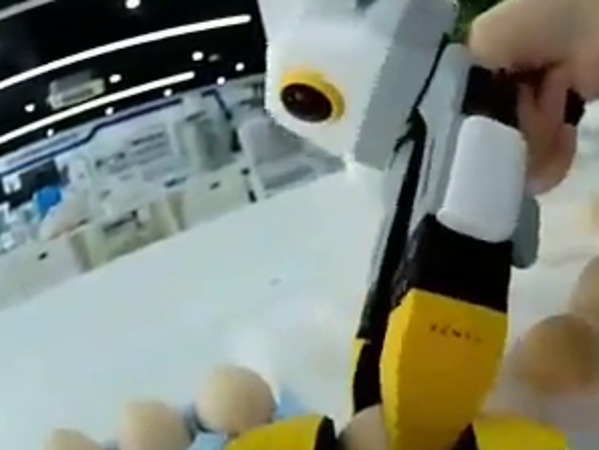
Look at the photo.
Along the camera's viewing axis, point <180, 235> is 36.7 inches out.
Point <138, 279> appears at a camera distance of 26.8 inches.
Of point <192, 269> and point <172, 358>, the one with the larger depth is point <192, 269>.
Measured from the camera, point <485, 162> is 4.1 inches away.
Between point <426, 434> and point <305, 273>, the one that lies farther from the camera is point <305, 273>.
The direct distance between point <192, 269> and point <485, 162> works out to 22.7 inches.
